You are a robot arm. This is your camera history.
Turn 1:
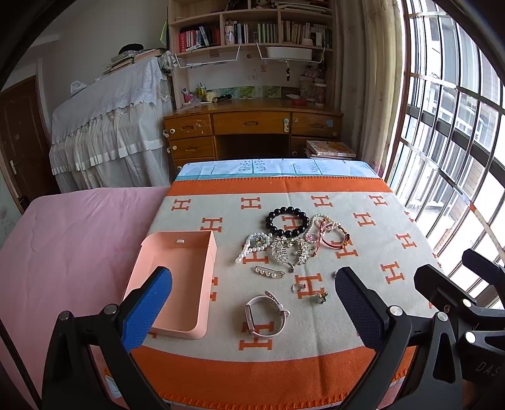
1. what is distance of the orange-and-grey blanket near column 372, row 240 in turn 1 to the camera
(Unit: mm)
349 millimetres.
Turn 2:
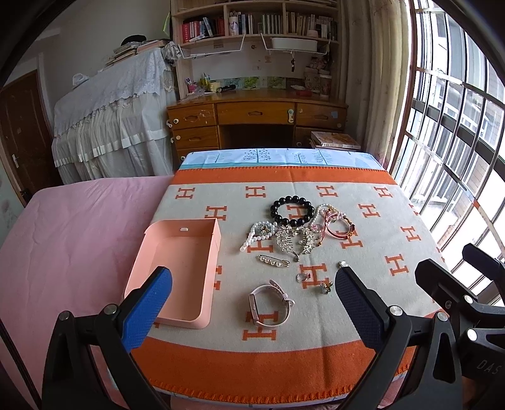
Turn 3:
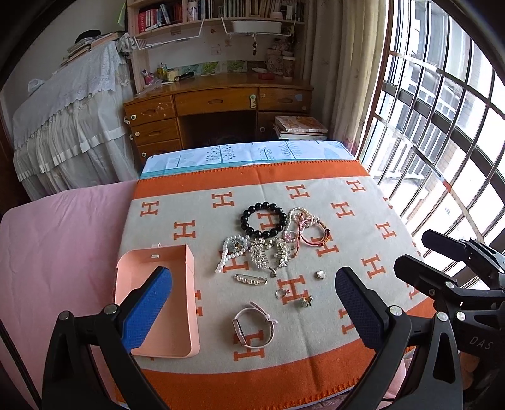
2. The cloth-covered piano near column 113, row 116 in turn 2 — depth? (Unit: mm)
1021 millimetres.
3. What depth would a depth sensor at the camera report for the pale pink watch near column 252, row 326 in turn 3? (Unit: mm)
258 millimetres.
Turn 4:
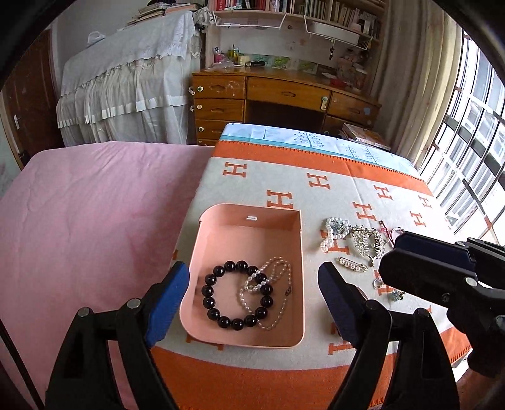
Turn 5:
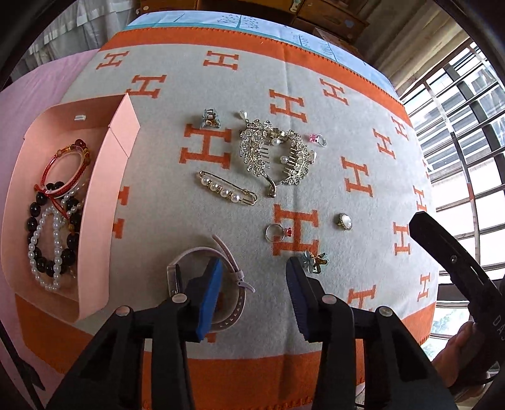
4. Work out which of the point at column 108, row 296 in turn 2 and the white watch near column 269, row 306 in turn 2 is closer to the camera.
The white watch near column 269, row 306 in turn 2.
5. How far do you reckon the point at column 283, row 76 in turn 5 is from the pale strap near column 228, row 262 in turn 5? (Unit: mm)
243 millimetres.
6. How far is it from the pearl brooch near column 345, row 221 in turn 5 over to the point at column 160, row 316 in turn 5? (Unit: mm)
179 millimetres.
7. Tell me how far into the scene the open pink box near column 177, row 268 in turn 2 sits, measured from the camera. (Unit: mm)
307 millimetres.
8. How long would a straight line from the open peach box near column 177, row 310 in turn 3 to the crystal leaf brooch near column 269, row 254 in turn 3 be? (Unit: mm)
187 millimetres.
